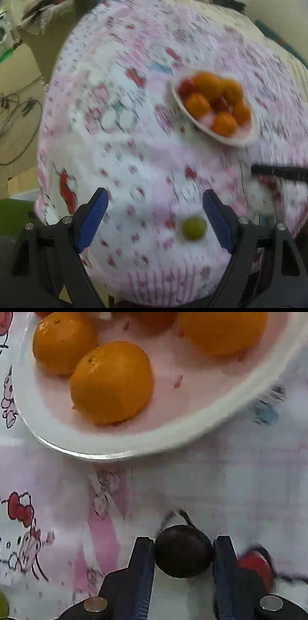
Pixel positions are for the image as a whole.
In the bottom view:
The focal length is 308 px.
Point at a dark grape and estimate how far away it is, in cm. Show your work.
Pixel: (183, 552)
Endpoints: (182, 524), (186, 578)
Size in pixels = sqrt((186 - 182)^2 + (578 - 524)^2) = 54 px
True size ≈ 2.2 cm
Distance from the camera = focal length * true size / size in pixels = 308 * 2.2 / 54 = 12.5 cm
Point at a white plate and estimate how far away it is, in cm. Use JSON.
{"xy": [204, 391], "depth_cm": 14.5}
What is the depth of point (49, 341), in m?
0.16
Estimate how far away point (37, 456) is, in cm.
18.9
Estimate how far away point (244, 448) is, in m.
0.13
